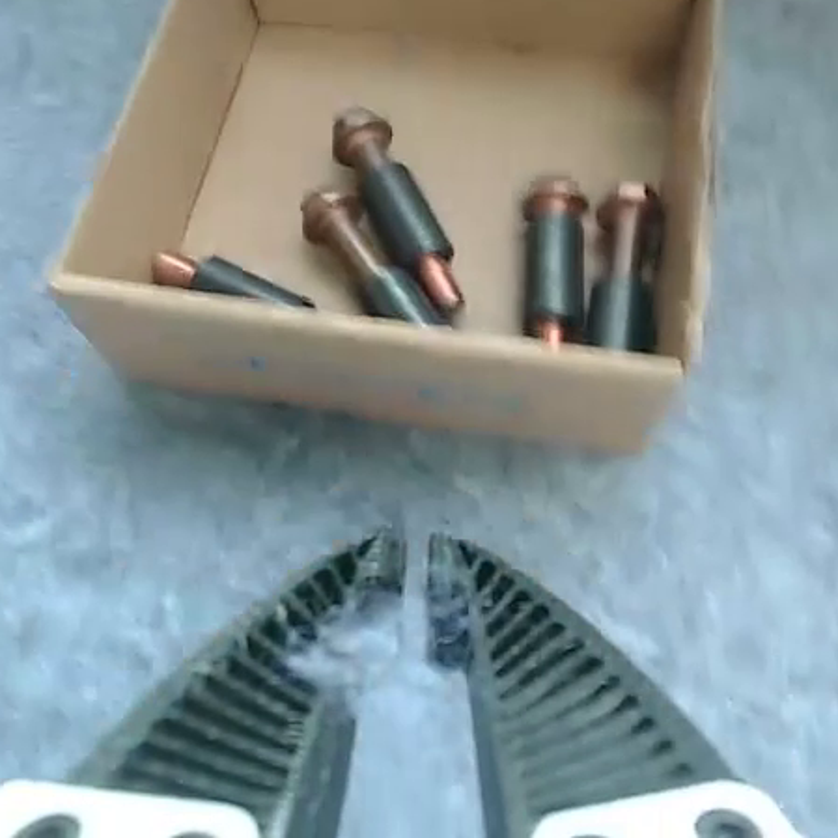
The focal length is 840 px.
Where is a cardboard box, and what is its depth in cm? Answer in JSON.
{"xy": [516, 62], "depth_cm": 28.5}
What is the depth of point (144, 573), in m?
0.225
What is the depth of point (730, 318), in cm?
25.3
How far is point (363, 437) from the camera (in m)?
0.241
